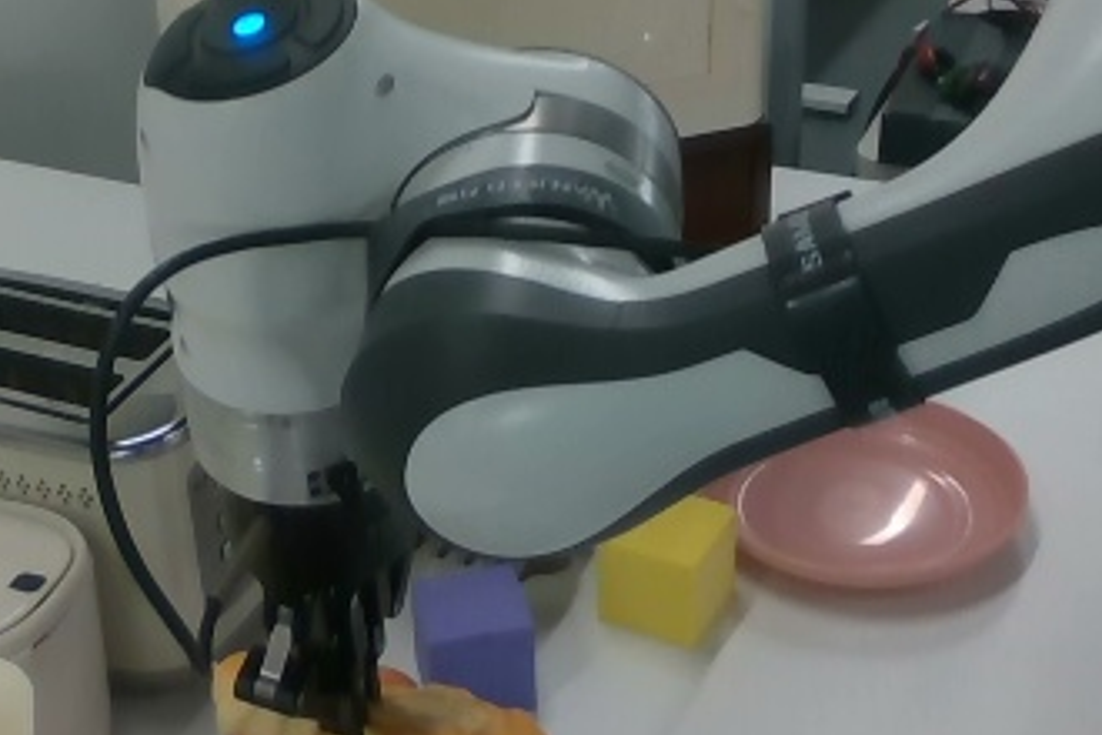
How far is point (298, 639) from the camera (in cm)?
78.7
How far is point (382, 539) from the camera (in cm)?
76.5
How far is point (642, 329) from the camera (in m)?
0.561
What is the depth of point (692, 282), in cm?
56.6
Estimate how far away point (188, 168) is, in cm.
63.5
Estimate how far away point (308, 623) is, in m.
0.784
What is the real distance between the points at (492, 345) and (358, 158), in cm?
9.7
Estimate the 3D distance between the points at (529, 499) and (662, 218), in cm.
10.9
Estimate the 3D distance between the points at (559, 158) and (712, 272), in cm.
7.8
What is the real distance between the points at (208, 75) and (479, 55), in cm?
8.9
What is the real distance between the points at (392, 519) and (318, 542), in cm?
3.1
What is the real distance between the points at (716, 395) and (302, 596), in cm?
25.1
